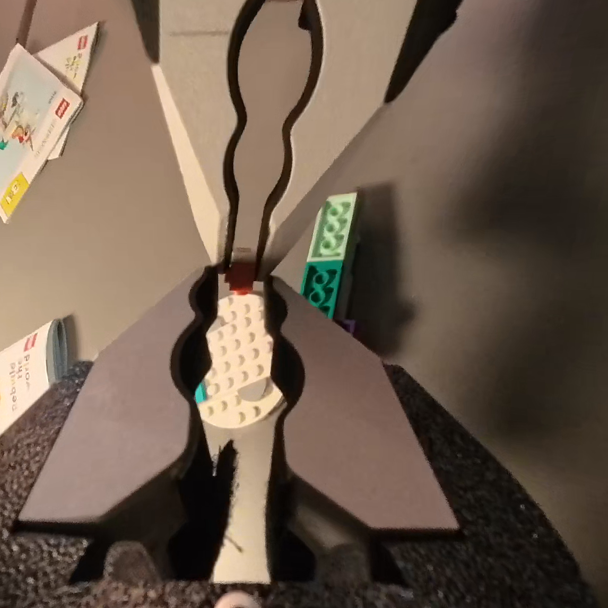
Operator: how far away is the folded leaflet at 25,139 from the camera in this shot
Use m. Roughly is fine.
Robot: 0.36m
Operator: Say the depth of the round white plate at 240,370. Use m. Roughly is fine.
Robot: 0.19m
Operator: Give me the range from the camera to the surface at 433,449. Use m. Roughly is fine.
Robot: 0.08m
Operator: Range to the surface at 607,428? Use m. Roughly is fine.
Robot: 0.14m
Operator: The surface at 22,70 is it farther from camera than the surface at 113,282? (yes/no)
Robot: Yes
Operator: Need the camera-distance difference: the surface at 172,267 minus the surface at 68,546. Use m. Roughly is fine.
Robot: 0.18m
